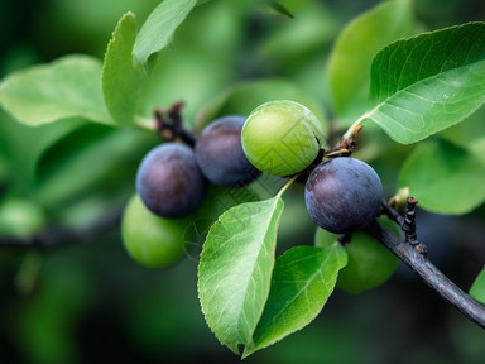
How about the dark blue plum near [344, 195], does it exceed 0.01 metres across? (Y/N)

Y

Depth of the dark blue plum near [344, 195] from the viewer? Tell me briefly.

Looks like 0.23 metres.

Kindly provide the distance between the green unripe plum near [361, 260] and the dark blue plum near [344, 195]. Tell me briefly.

I'd say 0.03 metres.

